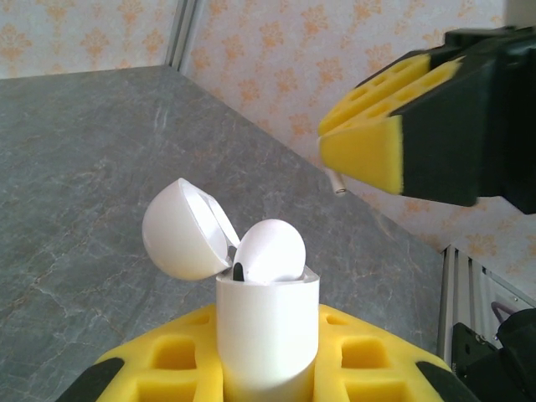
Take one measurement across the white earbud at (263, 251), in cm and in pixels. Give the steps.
Actual size ≈ 1.4 cm
Opposite edges: (236, 251), (305, 251)
Apparent size = 305 - 236 = 69 px
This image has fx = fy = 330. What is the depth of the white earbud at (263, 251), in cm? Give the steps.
Distance = focal length × actual size / apparent size = 330 × 1.4 / 69 = 6.7 cm
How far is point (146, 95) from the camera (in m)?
0.600
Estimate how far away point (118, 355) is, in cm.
6.2
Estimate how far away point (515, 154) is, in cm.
13.4
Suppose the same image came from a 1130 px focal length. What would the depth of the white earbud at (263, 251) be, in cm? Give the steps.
Distance = focal length × actual size / apparent size = 1130 × 1.4 / 69 = 22.9 cm
